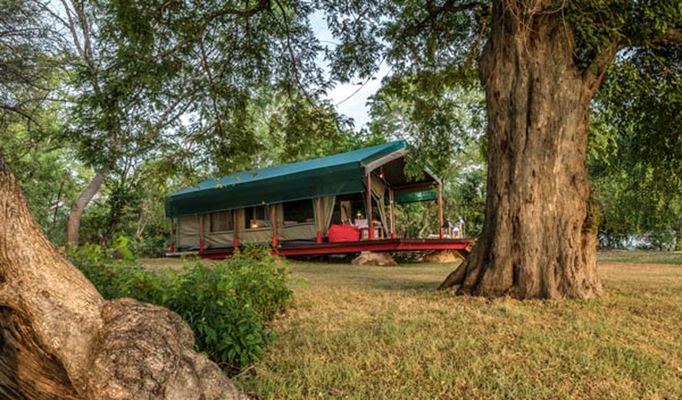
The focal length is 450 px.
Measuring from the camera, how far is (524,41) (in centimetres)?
582

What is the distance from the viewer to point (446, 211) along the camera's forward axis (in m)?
24.9

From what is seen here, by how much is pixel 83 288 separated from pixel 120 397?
72 cm

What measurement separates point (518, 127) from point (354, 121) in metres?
3.11

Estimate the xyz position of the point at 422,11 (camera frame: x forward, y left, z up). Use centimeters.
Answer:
(865, -158, 365)

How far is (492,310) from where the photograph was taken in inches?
193

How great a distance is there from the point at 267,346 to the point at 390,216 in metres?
14.1

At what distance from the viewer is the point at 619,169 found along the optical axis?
1082 cm

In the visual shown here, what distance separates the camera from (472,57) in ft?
26.1

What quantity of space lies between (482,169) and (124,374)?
89.1 ft

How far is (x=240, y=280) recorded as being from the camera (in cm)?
470

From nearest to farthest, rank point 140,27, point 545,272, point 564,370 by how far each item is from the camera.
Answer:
point 564,370
point 545,272
point 140,27

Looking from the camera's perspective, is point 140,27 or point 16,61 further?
point 16,61

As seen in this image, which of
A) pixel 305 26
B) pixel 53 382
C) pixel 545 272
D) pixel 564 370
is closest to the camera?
pixel 53 382

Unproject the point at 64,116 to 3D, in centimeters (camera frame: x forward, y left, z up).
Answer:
(2072, 1283, 389)

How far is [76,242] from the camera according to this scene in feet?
59.3

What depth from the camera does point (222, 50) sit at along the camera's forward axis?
28.4 feet

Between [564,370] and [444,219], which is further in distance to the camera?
[444,219]

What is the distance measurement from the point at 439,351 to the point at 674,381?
60.4 inches

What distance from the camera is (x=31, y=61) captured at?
1046 cm

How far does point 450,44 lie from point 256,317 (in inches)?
275

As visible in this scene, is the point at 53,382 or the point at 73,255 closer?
the point at 53,382

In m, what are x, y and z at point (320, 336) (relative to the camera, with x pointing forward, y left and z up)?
(4.10, 0.19, -1.26)
